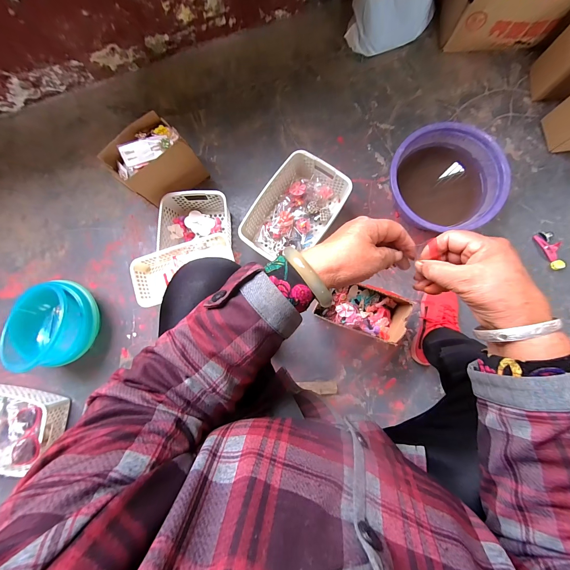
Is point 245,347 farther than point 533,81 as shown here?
No

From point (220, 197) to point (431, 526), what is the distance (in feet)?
2.443

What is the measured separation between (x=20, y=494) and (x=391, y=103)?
1.093 metres

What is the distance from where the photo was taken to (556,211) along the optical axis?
0.760 meters

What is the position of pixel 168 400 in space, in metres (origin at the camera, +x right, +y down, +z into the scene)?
(-0.108, 0.108, 0.240)

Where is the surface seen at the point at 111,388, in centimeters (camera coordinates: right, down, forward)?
(-16.1, 9.6, 24.0)

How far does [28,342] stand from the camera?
72.4 centimetres

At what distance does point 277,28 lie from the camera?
2.830 ft

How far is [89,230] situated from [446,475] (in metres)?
1.090

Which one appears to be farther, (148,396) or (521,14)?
(521,14)

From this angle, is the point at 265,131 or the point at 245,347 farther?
the point at 265,131

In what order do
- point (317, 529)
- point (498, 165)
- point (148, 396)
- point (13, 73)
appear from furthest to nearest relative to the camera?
point (13, 73) → point (498, 165) → point (148, 396) → point (317, 529)

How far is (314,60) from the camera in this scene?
84.4cm

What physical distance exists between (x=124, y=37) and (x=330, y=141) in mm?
689

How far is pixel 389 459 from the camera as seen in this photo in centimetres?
25.0

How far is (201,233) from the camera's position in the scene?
79.3 cm

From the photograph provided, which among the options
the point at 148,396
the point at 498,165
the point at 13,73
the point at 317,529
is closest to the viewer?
the point at 317,529

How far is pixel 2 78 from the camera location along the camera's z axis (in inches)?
30.45

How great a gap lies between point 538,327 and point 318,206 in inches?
24.52

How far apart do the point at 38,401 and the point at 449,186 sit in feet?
4.395

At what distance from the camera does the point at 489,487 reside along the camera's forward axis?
0.259 m

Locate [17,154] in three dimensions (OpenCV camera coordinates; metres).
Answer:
(-0.888, -0.432, 0.855)

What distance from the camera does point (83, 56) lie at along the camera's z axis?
78.8 centimetres
